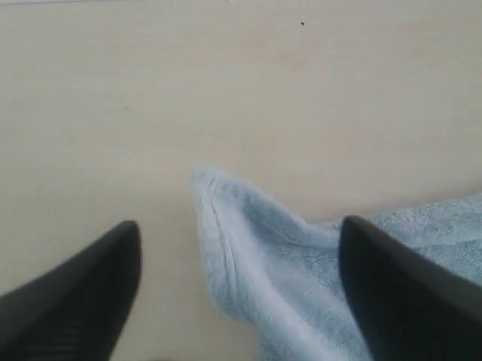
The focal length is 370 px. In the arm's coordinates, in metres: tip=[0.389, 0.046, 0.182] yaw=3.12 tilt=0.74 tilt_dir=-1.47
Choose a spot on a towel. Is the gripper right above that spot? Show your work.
Towel: at (272, 261)
Spot straight below the gripper: (269, 290)
Error right in the image ~ 0.004 m
Error up in the image ~ 0.021 m
Image right, in the arm's axes = (cos(yaw), sin(yaw)) = (cos(3.12), sin(3.12)) = (-1.000, 0.022)
Image up, in the arm's axes = (-sin(yaw), cos(yaw)) = (-0.022, -1.000)
Move = error right * image right + error up * image up = 0.004 * (-1.000, 0.022) + 0.021 * (-0.022, -1.000) = (-0.004, -0.021) m
Target = tip + move = (0.389, 0.046) + (-0.004, -0.021) = (0.385, 0.025) m
Length of the move = sqrt((-0.004)**2 + (-0.021)**2) = 0.021 m
Lined up (within 0.02 m)? 0.021 >= 0.02, so no
